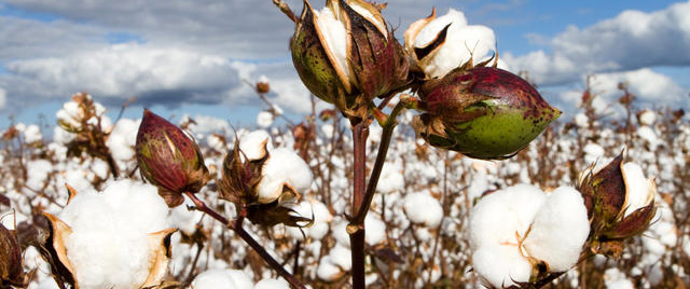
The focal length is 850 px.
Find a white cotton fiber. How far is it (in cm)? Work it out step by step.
Pixel: (454, 43)
Opposite edges: (415, 46), (493, 31)
Size in the image = sqrt((493 - 415)**2 + (46 - 31)**2) = 79 px
Real size ~ 3.0 cm
Depth = focal length * real size / size in the image = 850 * 3.0 / 79 = 32.3 cm
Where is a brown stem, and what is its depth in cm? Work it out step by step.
Pixel: (377, 164)
Opposite edges: (357, 225), (401, 99)
Size in the image = sqrt((401 - 357)**2 + (225 - 99)**2) = 133 px
Real size ~ 4.6 cm
Depth = focal length * real size / size in the image = 850 * 4.6 / 133 = 29.4 cm
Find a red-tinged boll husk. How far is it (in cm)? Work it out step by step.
Pixel: (482, 112)
Opposite edges: (419, 107), (560, 114)
Size in the image = sqrt((560 - 419)**2 + (114 - 107)**2) = 141 px
Real size ~ 4.6 cm
Depth = focal length * real size / size in the image = 850 * 4.6 / 141 = 27.7 cm
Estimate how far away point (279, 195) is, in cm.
36.0
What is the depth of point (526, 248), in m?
0.31
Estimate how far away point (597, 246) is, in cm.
34.1
